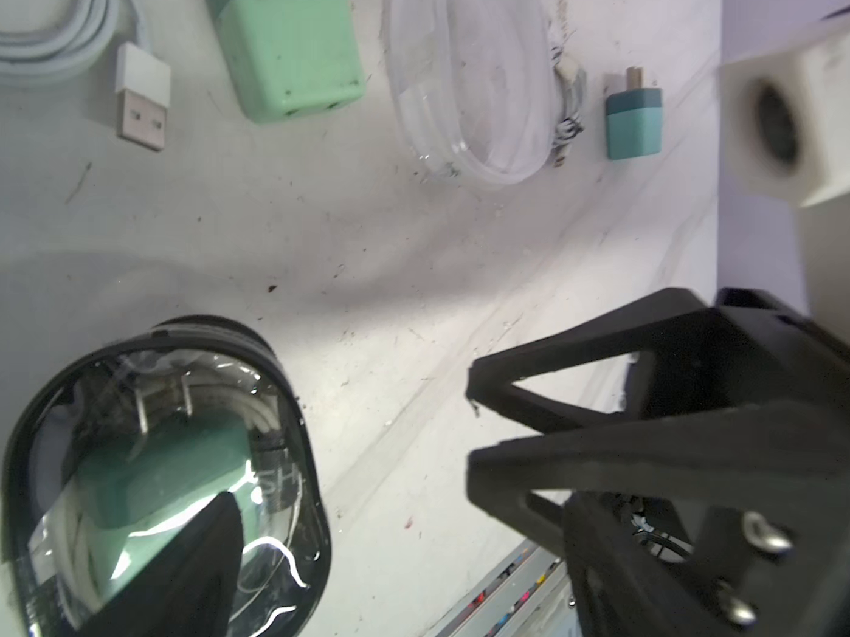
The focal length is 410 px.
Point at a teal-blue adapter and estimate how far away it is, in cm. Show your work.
Pixel: (633, 122)
Edge pixels: (631, 67), (635, 157)
Size in the image = √((635 - 631)² + (157 - 67)²) = 90 px
Actual size ≈ 6.5 cm
Distance = focal length × actual size / size in the image = 410 × 6.5 / 90 = 29.6 cm
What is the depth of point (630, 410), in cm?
15.0
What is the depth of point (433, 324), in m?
0.21
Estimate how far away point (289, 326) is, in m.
0.17
